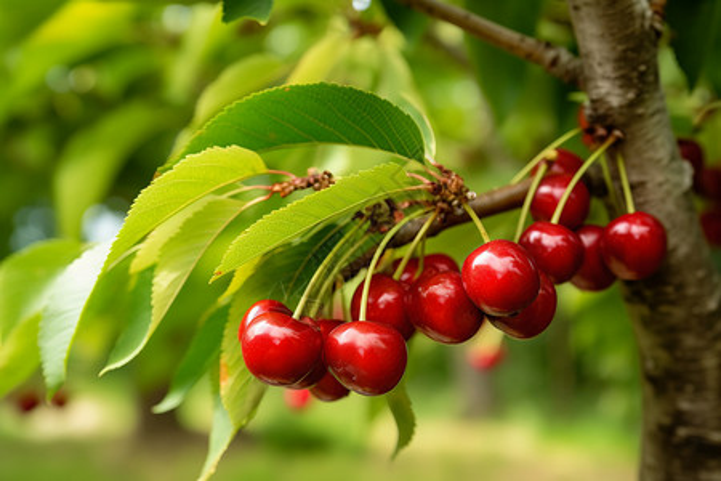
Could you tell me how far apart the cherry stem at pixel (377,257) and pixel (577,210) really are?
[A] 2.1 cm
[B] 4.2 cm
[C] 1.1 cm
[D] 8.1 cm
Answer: [D] 8.1 cm
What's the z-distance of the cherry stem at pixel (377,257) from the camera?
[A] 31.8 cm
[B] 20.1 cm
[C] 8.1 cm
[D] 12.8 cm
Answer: [A] 31.8 cm
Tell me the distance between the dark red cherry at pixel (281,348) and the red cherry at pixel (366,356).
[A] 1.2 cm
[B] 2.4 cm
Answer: [B] 2.4 cm
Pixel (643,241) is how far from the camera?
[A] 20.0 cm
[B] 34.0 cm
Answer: [B] 34.0 cm
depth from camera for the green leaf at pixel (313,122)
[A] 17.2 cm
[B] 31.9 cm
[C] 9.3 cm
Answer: [B] 31.9 cm
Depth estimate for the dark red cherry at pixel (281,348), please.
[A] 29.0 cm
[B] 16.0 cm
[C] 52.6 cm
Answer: [A] 29.0 cm
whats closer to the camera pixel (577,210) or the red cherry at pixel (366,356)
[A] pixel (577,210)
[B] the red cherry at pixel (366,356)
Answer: [B] the red cherry at pixel (366,356)
